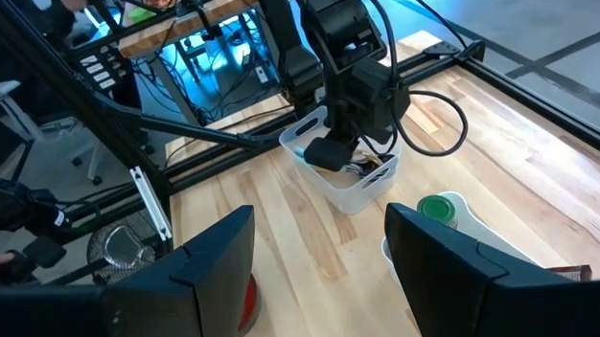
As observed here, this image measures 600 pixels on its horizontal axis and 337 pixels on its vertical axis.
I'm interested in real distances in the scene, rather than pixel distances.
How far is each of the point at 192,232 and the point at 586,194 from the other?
0.652 metres

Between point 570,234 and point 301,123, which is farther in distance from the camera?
point 301,123

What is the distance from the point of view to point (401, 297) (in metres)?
0.433

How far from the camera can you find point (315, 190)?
1.941 feet

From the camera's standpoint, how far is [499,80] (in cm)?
63.9

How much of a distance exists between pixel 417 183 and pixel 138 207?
57.1 centimetres

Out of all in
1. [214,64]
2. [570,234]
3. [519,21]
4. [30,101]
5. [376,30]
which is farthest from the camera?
[214,64]

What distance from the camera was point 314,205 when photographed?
57.0 centimetres

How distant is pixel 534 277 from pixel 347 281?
43.1 centimetres

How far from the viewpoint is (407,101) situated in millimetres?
401

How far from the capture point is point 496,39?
2.067 m

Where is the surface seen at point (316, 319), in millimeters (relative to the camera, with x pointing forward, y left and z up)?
(442, -24, -215)

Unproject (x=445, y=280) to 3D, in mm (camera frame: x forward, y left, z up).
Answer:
(80, -37, -29)

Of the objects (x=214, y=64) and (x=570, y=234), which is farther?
(x=214, y=64)

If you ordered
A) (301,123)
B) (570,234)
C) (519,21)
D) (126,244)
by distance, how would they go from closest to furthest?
(570,234), (301,123), (126,244), (519,21)

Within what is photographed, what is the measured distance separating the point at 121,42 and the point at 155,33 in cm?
18.2

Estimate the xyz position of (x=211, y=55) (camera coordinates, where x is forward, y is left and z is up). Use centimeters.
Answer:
(281.0, 80.3, 103.0)

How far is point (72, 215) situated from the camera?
676mm

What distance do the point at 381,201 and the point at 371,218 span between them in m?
0.039

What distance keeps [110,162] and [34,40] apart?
82.79 inches

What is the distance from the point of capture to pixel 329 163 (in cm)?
45.2

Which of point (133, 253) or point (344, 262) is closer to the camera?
point (344, 262)

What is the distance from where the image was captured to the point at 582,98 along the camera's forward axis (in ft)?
5.180
